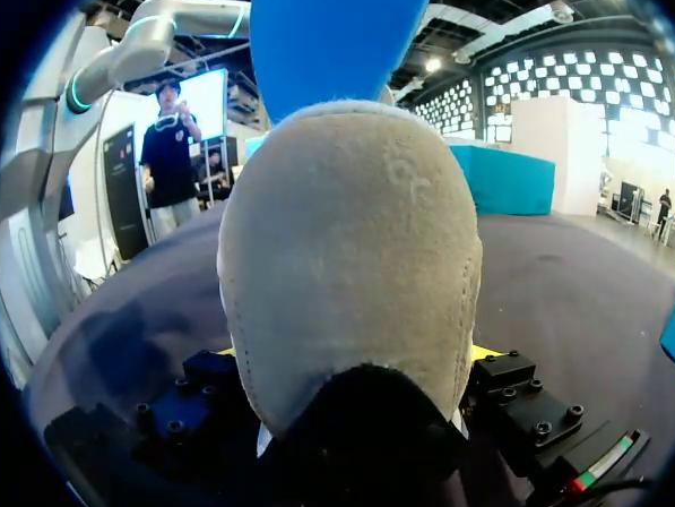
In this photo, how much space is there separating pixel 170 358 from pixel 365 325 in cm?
16.2

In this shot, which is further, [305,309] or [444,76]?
[444,76]

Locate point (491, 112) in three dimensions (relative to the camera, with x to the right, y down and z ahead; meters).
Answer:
(3.616, -3.458, 4.114)

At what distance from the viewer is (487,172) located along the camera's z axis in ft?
1.217

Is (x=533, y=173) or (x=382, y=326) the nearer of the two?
(x=382, y=326)

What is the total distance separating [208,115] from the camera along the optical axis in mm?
1581

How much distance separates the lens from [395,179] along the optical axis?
2.01 inches

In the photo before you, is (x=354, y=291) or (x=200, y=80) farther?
(x=200, y=80)

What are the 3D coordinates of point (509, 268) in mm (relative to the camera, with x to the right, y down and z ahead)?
(186, 17, 210)

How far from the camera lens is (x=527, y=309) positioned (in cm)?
14.6

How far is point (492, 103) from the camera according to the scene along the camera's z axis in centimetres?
398.7

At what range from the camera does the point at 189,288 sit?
223 millimetres

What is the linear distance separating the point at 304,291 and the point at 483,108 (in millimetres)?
6601

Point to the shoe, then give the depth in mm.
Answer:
(352,272), 53 mm

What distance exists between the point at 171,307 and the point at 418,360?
23.2 cm

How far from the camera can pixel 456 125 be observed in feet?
17.059

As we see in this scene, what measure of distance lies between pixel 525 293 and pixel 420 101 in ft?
24.931

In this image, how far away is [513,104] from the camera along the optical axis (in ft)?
11.372
